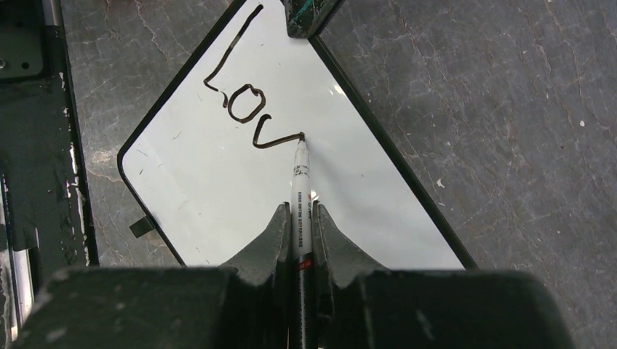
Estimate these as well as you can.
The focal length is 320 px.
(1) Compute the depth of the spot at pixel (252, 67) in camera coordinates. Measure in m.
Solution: 0.191 metres
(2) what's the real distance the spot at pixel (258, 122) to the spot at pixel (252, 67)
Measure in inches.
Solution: 1.3 inches
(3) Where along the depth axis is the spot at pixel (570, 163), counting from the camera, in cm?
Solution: 36.8 centimetres
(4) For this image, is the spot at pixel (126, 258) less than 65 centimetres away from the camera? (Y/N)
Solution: Y
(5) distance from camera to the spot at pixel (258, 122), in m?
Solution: 0.199 metres
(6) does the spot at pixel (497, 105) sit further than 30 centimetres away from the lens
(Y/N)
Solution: Y
